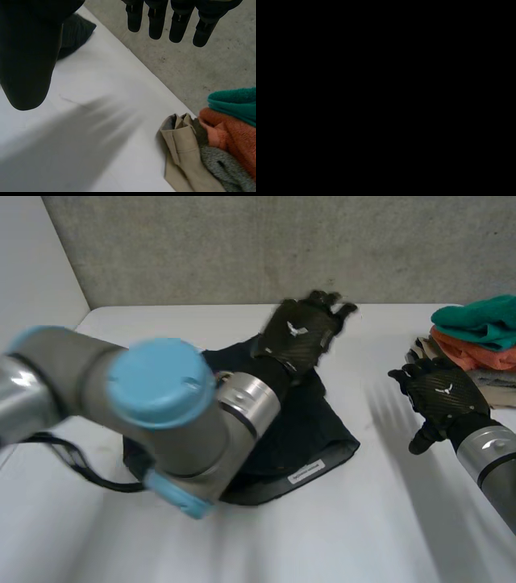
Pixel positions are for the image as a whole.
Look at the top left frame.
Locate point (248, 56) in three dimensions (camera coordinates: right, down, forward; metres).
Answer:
(0.429, -0.135, 0.551)

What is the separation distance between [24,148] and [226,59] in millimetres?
660

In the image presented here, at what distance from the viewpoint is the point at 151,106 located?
420 mm

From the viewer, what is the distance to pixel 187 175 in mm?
251

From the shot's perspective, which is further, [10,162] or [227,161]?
[227,161]

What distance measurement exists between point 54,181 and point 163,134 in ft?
0.653

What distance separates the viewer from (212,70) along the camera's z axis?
0.604 m

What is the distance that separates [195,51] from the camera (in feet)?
2.020

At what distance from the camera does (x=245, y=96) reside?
0.245 meters

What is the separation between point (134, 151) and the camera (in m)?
0.251

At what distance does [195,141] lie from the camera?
0.837 ft

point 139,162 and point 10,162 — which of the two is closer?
point 10,162

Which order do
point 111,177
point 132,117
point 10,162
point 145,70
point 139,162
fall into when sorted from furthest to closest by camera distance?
1. point 145,70
2. point 132,117
3. point 139,162
4. point 111,177
5. point 10,162

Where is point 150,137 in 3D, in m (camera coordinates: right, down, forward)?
(0.048, 0.085, 0.309)

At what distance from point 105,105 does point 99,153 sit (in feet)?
0.328

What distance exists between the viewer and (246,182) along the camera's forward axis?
217mm

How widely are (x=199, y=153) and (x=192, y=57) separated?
0.467m

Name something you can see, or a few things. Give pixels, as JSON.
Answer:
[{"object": "garment", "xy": [76, 32]}]
